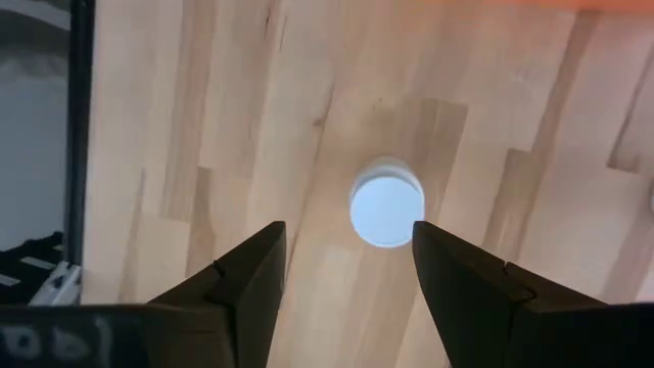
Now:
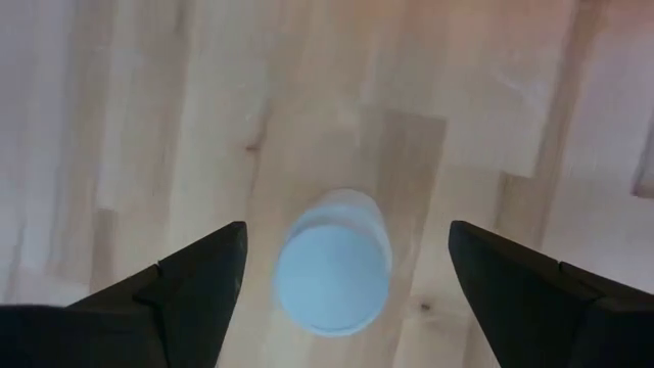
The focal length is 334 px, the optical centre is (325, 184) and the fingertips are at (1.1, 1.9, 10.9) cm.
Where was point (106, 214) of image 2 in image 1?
[205, 170]
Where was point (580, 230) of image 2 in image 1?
[565, 192]
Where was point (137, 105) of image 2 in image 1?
[231, 87]
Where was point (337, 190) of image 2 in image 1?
[382, 157]
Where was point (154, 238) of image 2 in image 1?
[243, 191]
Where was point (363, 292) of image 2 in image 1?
[410, 219]
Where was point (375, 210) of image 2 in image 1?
[411, 172]
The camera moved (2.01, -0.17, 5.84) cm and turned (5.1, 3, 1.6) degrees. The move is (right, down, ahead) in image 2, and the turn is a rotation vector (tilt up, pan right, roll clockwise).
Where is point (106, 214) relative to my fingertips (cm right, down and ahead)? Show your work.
Match in image 1: (205, 170)
Lens distortion: small
Without the rotation = (205, 170) rotated by (-5.1, -3, -1.6) degrees = (185, 203)
Disparity in x = 185 − 106 = 79 px
Pixels from centre = 185 − 325 = -140 px
Depth = (focal length × move right − pixels from centre × move ahead) / disparity = (334 × 2.01 − (-140) × 5.84) / 79 = (671.34 − (-817.6)) / 79 = 1488.94 / 79 = 18.8 cm
Right of the camera = (x − centre x) × depth / focal length = (106 − 325) × 18.8 / 334 = -12.3 cm
Down from the camera = (y − centre y) × depth / focal length = (214 − 184) × 18.8 / 334 = 1.7 cm
Offset = (right, down, depth) − fingertips = (-12.3, 1.7, 18.8) − (1.1, 1.9, 10.9) = (-13.4, -0.2, 7.9) cm
Would closing now pinch that exact spot? no
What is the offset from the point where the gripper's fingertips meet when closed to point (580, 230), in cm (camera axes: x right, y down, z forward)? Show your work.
Match in image 1: (565, 192)
Lens distortion: small
Without the rotation = (565, 192) rotated by (-5.1, -3, -1.6) degrees = (541, 215)
Disparity in x = 541 − 580 = -39 px
Pixels from centre = 541 − 325 = 216 px
Depth = (focal length × move right − pixels from centre × move ahead) / disparity = (334 × 2.01 − 216 × 5.84) / (-39) = (671.34 − 1261.44) / (-39) = -590.1 / (-39) = 15.1 cm
Right of the camera ≈ 11.8 cm
Down from the camera ≈ 2.1 cm
Offset = (right, down, depth) − fingertips = (11.8, 2.1, 15.1) − (1.1, 1.9, 10.9) = (10.7, 0.2, 4.2) cm
Would closing now pinch that exact spot? no
